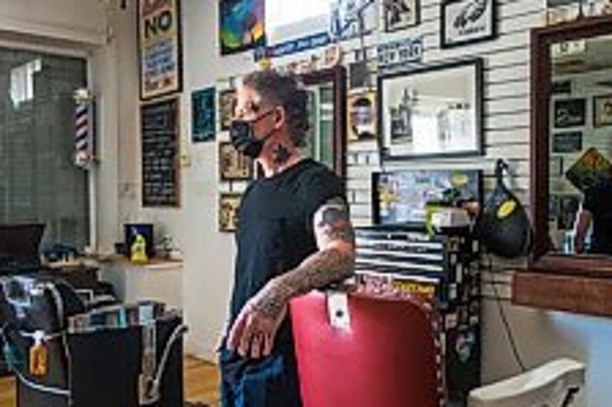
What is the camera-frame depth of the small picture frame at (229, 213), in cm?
478.1
